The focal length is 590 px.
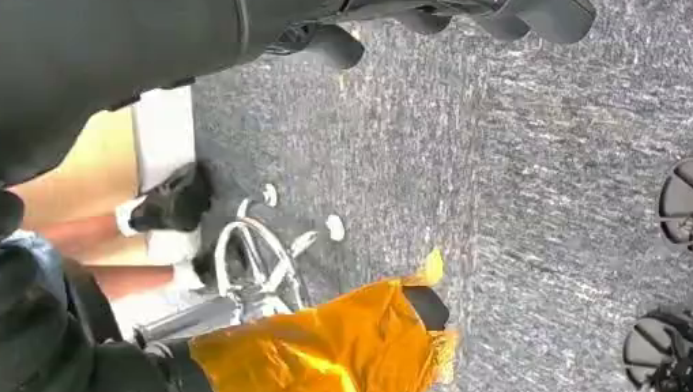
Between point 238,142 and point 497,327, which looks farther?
point 238,142

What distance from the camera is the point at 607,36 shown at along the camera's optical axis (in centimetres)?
51.3

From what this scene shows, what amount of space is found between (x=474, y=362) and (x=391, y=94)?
36.2 cm

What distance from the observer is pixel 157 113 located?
1.146 m

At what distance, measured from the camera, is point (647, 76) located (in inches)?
19.45

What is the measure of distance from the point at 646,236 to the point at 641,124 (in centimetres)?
11.0

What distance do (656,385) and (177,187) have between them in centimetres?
88.9

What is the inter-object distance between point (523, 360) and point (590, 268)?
0.524 feet

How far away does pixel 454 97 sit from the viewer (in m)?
0.670

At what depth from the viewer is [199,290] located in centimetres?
122.9

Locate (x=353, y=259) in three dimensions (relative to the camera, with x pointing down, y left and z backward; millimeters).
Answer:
(93, -13, -878)

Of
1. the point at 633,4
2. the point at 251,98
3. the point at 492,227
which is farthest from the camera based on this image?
the point at 251,98

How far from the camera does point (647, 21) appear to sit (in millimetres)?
482

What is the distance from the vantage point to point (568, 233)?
0.596m

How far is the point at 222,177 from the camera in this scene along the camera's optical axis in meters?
1.107

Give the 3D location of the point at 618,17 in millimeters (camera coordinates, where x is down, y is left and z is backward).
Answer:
(-166, -251, -501)

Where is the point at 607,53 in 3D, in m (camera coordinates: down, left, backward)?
(-0.135, -0.247, -0.518)

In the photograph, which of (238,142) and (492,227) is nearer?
(492,227)

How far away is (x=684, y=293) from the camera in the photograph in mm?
516

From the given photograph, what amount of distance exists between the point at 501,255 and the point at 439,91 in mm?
207

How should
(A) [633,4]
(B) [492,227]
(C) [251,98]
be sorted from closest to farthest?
(A) [633,4] → (B) [492,227] → (C) [251,98]

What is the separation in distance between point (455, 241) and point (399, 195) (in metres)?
0.102

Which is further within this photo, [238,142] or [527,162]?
[238,142]
